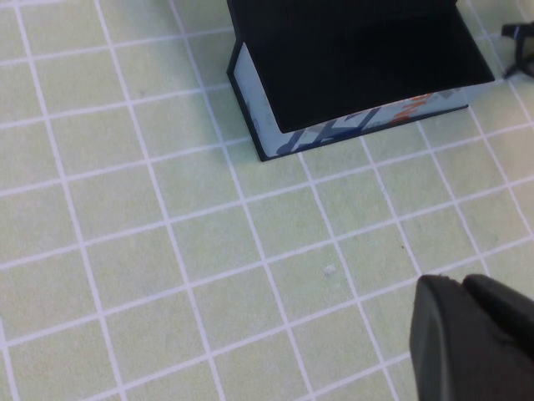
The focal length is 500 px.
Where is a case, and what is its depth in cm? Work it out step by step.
Pixel: (360, 58)
Opposite edges: (231, 84), (464, 22)
Span in the image = sqrt((464 - 231)**2 + (84 - 22)**2) = 241 px
Physical span ~ 16.5 cm
Distance = focal length * physical span / span in the image = 500 * 16.5 / 241 = 34.2 cm
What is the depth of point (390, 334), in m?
0.31
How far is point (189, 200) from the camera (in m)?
0.31
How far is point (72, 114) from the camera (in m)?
0.31
